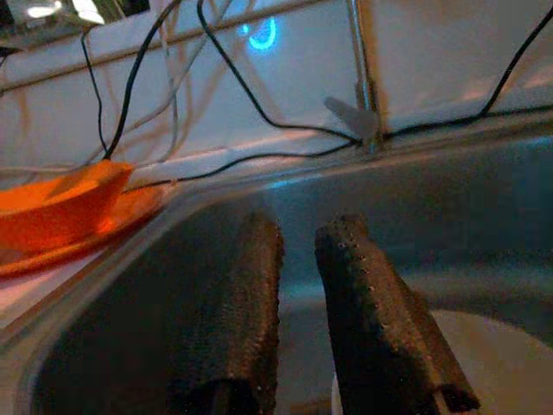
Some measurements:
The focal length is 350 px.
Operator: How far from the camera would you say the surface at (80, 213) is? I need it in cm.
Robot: around 34.5 centimeters
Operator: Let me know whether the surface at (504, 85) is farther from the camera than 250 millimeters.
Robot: yep
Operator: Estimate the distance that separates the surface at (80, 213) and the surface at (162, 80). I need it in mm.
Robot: around 256 millimeters
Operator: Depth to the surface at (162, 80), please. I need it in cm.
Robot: around 51.1 centimeters
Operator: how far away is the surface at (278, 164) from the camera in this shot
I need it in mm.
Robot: around 506 millimeters
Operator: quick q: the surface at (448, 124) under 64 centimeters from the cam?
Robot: yep
